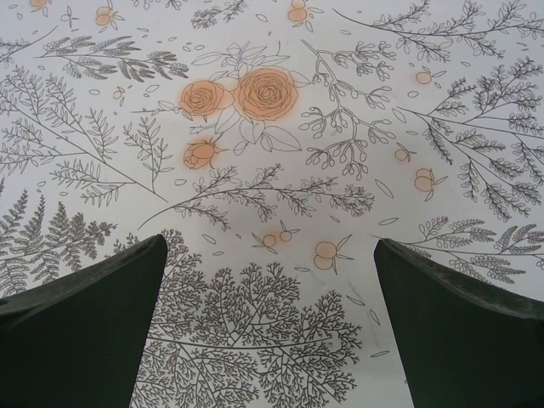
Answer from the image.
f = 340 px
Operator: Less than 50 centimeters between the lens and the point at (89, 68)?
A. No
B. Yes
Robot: B. Yes
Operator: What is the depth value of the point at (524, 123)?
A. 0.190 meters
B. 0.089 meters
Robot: A. 0.190 meters
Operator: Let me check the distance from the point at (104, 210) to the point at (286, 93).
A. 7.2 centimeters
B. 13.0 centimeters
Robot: B. 13.0 centimeters
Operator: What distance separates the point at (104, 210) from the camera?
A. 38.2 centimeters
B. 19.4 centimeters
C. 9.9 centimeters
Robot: B. 19.4 centimeters
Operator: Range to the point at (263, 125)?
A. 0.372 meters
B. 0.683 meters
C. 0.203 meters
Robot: C. 0.203 meters
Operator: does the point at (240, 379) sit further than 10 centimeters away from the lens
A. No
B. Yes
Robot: B. Yes
